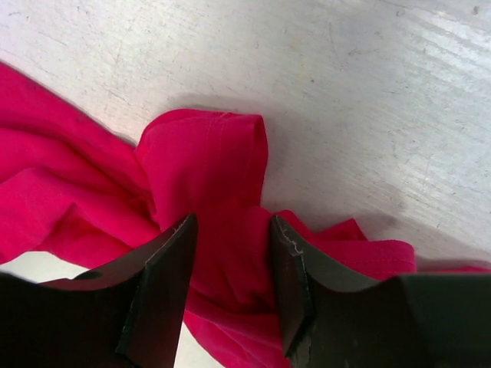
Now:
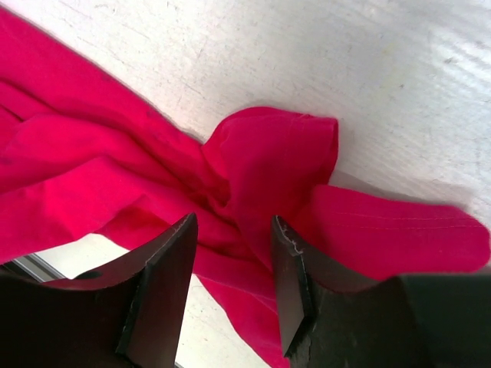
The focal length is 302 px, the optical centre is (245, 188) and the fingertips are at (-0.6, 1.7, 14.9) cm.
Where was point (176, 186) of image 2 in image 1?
[114, 193]
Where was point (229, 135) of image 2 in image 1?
[153, 142]
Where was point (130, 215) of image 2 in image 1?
[71, 226]
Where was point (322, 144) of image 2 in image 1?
[245, 144]
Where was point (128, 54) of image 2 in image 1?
[50, 63]
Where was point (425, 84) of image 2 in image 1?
[334, 78]
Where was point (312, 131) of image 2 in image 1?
[232, 131]
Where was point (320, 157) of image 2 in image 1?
[244, 157]
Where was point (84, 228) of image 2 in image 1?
[19, 245]
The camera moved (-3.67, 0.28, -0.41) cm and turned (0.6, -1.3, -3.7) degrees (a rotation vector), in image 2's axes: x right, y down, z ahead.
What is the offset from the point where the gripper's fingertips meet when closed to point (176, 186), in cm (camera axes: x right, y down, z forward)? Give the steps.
In image 1: (114, 193)
Lens distortion: small
Without the rotation = (114, 193) rotated by (-0.6, 1.3, 3.7) degrees = (122, 188)
Disparity in x = 122 - 176 = -54 px
Pixels from centre = 122 - 245 = -123 px
Depth = (focal length * move right - pixels from centre * move ahead) / disparity = (302 * (-3.67) - (-123) * (-0.41)) / (-54) = (-1108.34 - 50.43) / (-54) = -1158.77 / (-54) = 21.5 cm
Right of the camera = (x - centre x) * depth / focal length = (176 - 245) * 21.5 / 302 = -4.9 cm
Down from the camera = (y - centre y) * depth / focal length = (186 - 188) * 21.5 / 302 = -0.1 cm
Offset = (right, down, depth) - fingertips = (-4.9, -0.1, 21.5) - (-0.6, 1.7, 14.9) = (-4.3, -1.8, 6.6) cm
Between the fingers? no
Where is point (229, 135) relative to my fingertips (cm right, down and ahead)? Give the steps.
In image 1: (153, 142)
Lens distortion: small
Without the rotation = (153, 142) rotated by (-0.6, 1.3, 3.7) degrees = (164, 140)
Disparity in x = 164 - 229 = -65 px
Pixels from centre = 164 - 245 = -81 px
Depth = (focal length * move right - pixels from centre * move ahead) / disparity = (302 * (-3.67) - (-81) * (-0.41)) / (-65) = (-1108.34 - 33.21) / (-65) = -1141.55 / (-65) = 17.6 cm
Right of the camera = (x - centre x) * depth / focal length = (229 - 245) * 17.6 / 302 = -0.9 cm
Down from the camera = (y - centre y) * depth / focal length = (135 - 188) * 17.6 / 302 = -3.1 cm
Offset = (right, down, depth) - fingertips = (-0.9, -3.1, 17.6) - (-0.6, 1.7, 14.9) = (-0.3, -4.8, 2.7) cm
Between the fingers? no
